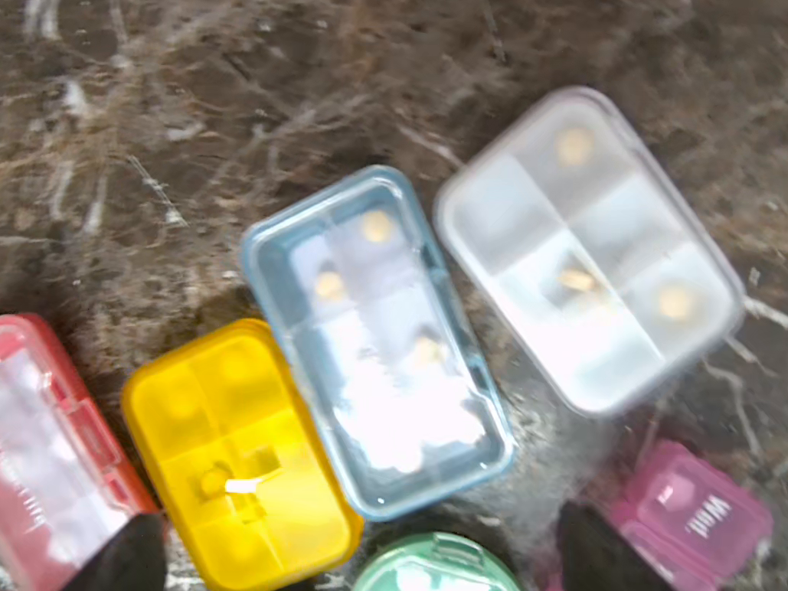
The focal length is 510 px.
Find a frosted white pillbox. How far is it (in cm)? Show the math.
Pixel: (567, 225)
Edges: (500, 136), (679, 369)
Span in the image = sqrt((679 - 500)^2 + (369 - 136)^2) = 294 px
True span ≈ 9.6 cm
Depth = focal length * true span / span in the image = 510 * 9.6 / 294 = 16.7 cm
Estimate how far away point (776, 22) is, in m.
0.18
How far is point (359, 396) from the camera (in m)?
0.19
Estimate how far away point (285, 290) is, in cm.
19.0
